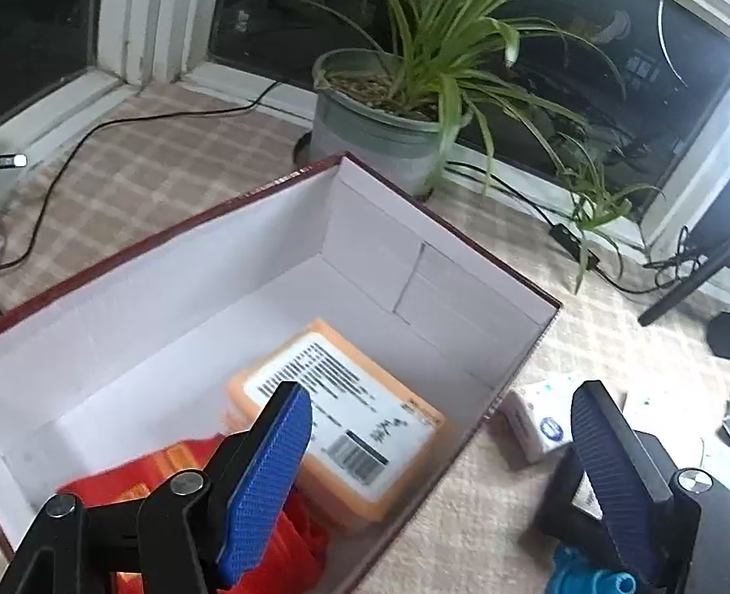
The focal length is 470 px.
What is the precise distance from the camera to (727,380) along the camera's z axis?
1.393 feet

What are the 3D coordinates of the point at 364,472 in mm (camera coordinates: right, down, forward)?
(-3, 90, 231)

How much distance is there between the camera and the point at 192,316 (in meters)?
0.305

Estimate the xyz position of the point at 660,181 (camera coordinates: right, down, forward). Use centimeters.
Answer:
(38.0, -14.8, 51.2)

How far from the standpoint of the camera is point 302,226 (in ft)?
1.135

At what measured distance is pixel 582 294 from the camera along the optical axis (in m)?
0.458

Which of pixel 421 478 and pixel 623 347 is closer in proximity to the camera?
pixel 421 478

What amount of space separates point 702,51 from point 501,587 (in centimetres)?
56.6

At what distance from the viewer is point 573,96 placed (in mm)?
470

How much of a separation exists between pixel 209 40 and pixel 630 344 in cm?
62.2

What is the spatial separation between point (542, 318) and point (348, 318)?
0.146 metres

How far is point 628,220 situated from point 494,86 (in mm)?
294

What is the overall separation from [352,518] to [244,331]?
15.7 cm

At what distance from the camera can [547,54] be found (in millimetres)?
445

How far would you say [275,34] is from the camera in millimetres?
513

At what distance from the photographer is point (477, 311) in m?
0.317

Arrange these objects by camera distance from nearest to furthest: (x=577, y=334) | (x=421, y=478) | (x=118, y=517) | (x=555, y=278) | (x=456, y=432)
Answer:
(x=118, y=517)
(x=421, y=478)
(x=456, y=432)
(x=577, y=334)
(x=555, y=278)

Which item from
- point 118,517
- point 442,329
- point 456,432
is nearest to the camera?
point 118,517

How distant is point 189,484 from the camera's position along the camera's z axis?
0.080 m

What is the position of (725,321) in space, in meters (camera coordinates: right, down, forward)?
(0.138, 0.012, 0.143)

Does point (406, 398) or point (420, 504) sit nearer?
point (420, 504)

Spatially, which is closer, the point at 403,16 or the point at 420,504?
the point at 420,504

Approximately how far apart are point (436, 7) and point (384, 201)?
187mm
